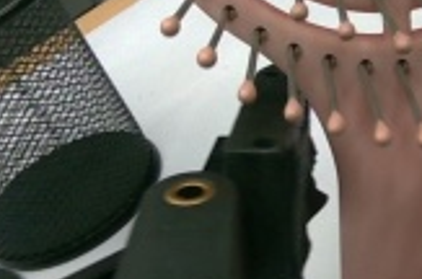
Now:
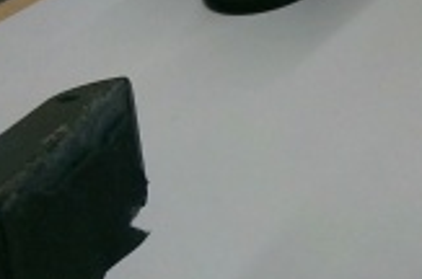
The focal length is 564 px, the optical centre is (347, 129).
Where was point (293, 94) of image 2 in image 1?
out of view
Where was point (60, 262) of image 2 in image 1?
on the gripper
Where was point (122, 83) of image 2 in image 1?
on the gripper
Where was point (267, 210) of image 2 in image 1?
out of view
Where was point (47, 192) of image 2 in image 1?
on the gripper
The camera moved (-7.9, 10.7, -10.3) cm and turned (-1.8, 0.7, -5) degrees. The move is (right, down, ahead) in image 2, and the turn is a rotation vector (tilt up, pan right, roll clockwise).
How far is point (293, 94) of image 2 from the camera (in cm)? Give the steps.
In image 1: out of view, so can't triangulate
Depth ≈ 26.3 cm
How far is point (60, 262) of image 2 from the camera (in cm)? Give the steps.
In image 1: it moves with the camera, so can't triangulate
Depth ≈ 7.3 cm
